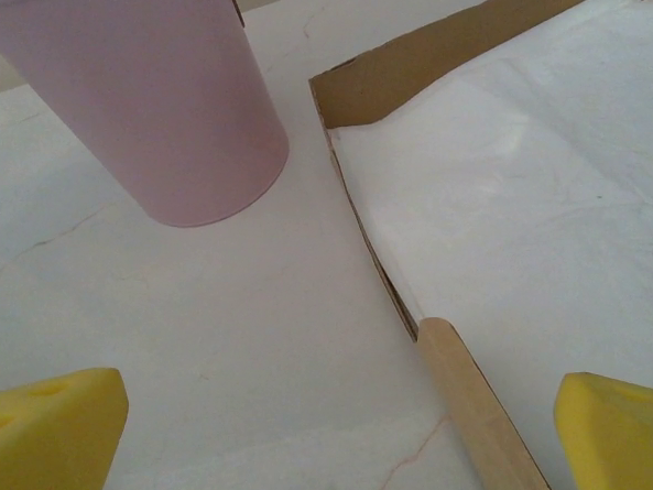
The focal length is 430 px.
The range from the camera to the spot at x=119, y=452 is 0.19 m.
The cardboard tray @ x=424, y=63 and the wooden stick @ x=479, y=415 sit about 0.19 m from each other.
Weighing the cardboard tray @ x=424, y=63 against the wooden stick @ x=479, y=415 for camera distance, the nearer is the wooden stick.
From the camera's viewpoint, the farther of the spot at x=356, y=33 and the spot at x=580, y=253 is the spot at x=356, y=33.
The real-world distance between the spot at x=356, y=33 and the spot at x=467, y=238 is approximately 0.23 m.
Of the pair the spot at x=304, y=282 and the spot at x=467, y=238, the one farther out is the spot at x=304, y=282.
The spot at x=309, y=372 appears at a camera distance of 0.19 m.
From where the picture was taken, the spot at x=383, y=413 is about 0.17 m away.
